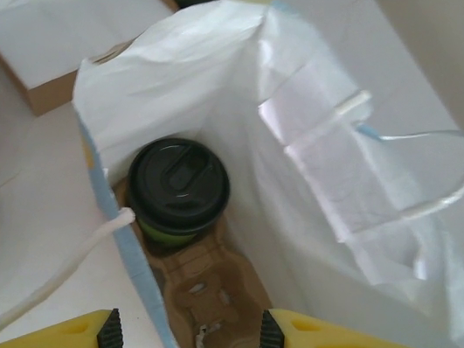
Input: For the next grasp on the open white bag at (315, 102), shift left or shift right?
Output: right
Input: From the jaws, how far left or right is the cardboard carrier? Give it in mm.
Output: right by 25
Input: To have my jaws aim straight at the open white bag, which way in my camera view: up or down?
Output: up
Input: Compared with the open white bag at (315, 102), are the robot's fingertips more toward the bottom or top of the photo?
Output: bottom
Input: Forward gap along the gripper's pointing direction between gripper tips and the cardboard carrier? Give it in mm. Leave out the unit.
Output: 221
